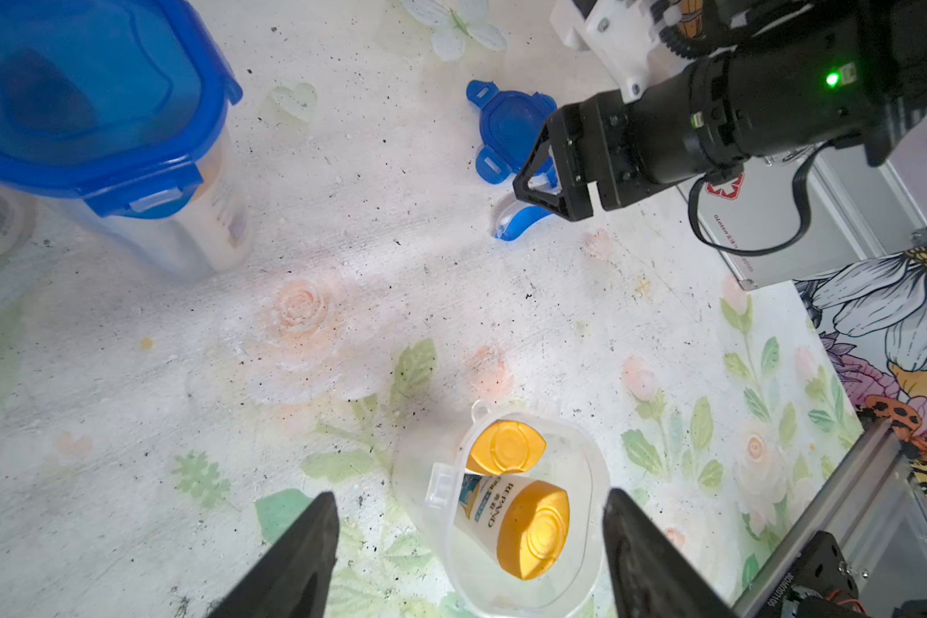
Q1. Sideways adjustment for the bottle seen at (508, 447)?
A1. 15 mm right.

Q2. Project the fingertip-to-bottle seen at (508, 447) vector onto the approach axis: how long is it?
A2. 68 mm.

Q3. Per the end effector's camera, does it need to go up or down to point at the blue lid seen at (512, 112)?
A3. Up.

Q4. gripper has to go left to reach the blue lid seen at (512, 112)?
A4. Nope.

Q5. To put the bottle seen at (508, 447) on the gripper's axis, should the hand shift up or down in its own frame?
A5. Down.

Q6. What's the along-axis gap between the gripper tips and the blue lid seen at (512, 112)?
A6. 355 mm.

